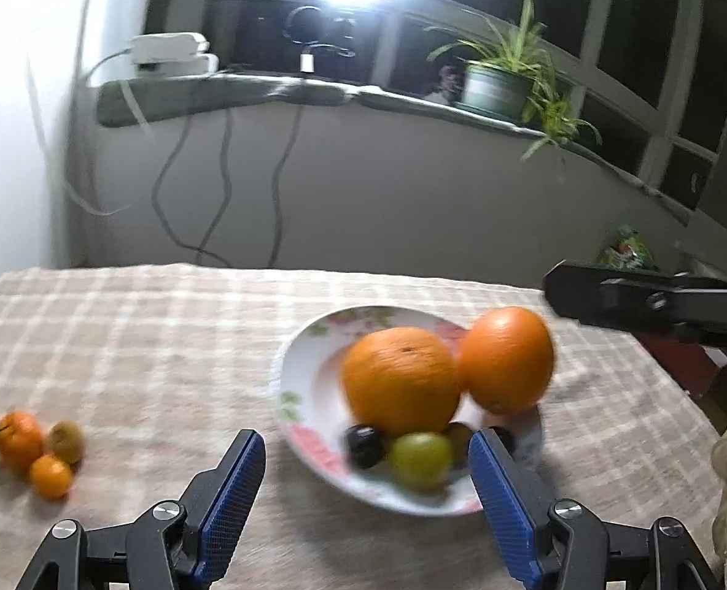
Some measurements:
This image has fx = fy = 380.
Give the depth of the spot at pixel x=215, y=272 relative to the camera. A rough figure will do. I'd estimate 37 cm.
camera to the spot at pixel x=333, y=439 distance pls
A rough figure will do. I'd estimate 21 cm.
What's the depth to the spot at pixel x=388, y=364? A rough figure will do. Maybe 20 cm.
How far does the camera sit from the spot at pixel x=508, y=391? A rough figure will do. The depth is 20 cm.
The spot at pixel x=523, y=80 — depth? A rough figure will do. Close to 61 cm.
What's the distance from my viewpoint to the spot at pixel x=58, y=452? A rough figure will do. Depth: 15 cm.
The spot at pixel x=433, y=532 closer than 8 cm to the lens? Return a boolean. False
